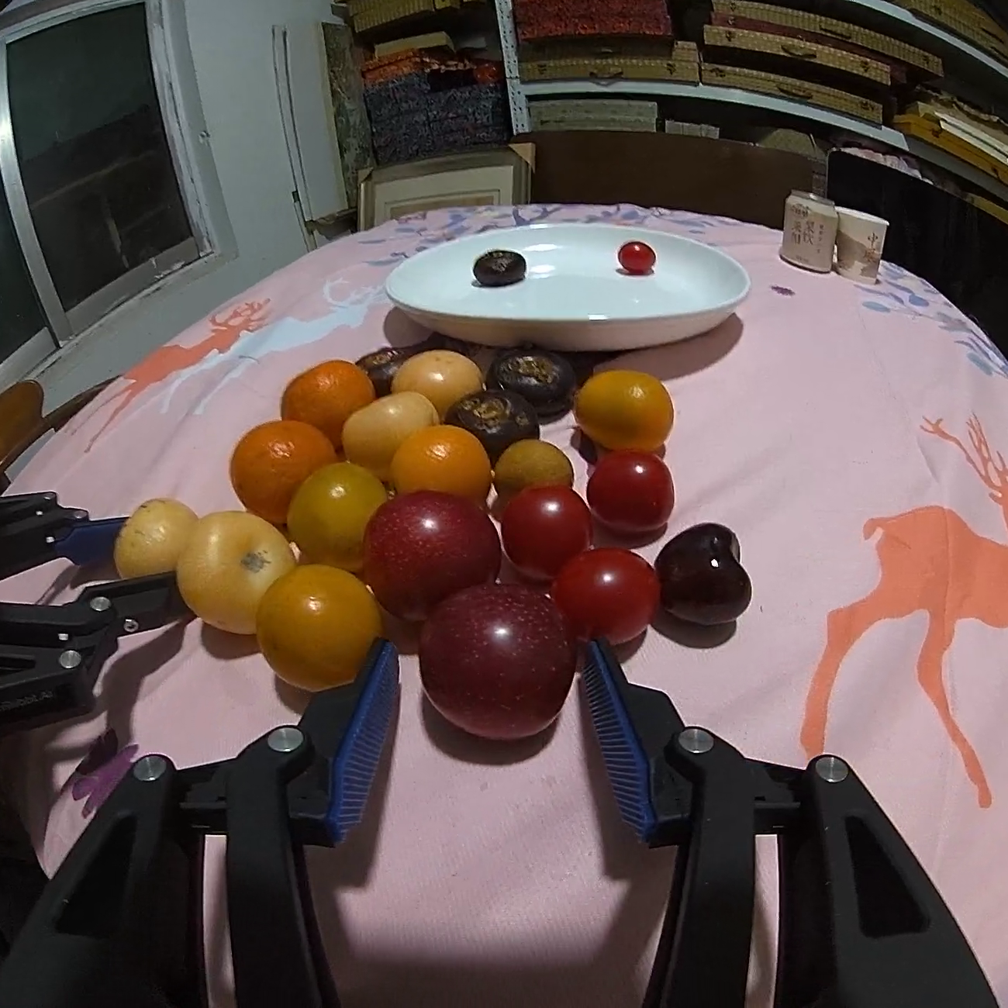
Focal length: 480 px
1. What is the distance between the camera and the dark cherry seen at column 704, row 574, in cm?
around 12.5cm
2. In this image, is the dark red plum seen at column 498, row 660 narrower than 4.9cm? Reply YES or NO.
YES
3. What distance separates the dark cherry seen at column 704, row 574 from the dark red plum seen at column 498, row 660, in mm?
around 65mm
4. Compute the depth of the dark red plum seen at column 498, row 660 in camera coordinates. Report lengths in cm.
around 10.2cm
